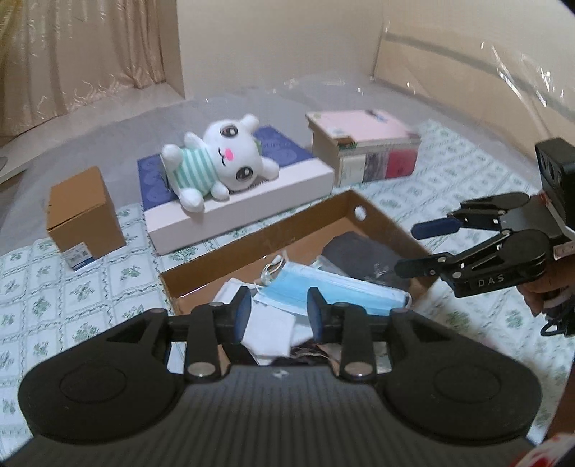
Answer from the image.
depth from camera for the point at (x=451, y=33)
=> 36.3 in
depth from camera for the cardboard box at (x=252, y=241)
=> 15.0 in
depth from camera for the white cloth at (x=268, y=332)
=> 10.9 in
depth from camera for the point at (x=459, y=143)
=> 32.2 in
depth from camera for the point at (x=386, y=103)
=> 41.9 in
depth from camera for the point at (x=264, y=277)
=> 15.3 in
Please determine whether the point at (x=332, y=24) is closer to the camera than the point at (x=263, y=197).
=> No
How far back from the lens is the point at (x=431, y=157)?
=> 27.2 in
